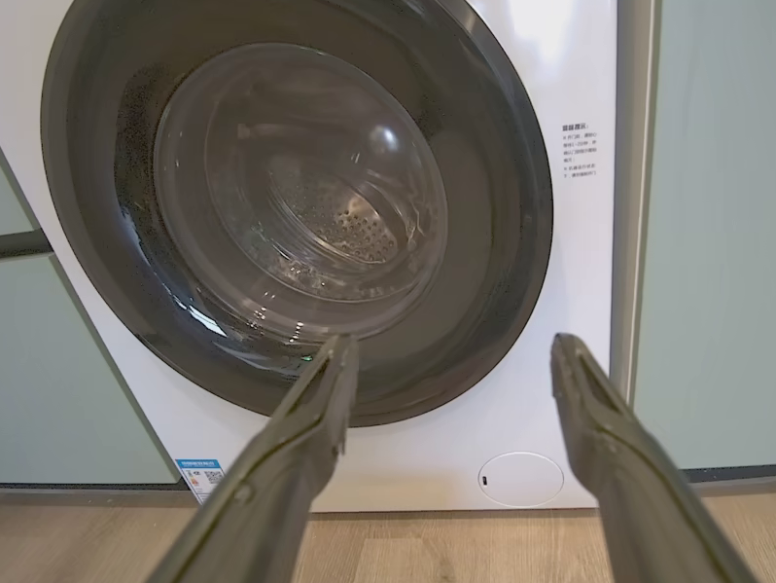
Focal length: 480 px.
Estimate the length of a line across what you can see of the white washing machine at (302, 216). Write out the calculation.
Actual size ≈ 59.7 cm
Edges: (37, 216), (612, 216)
Apparent size = 612 − 37 = 575 px
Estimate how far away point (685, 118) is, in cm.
43.2
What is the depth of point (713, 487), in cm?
66.9
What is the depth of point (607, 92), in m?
0.415
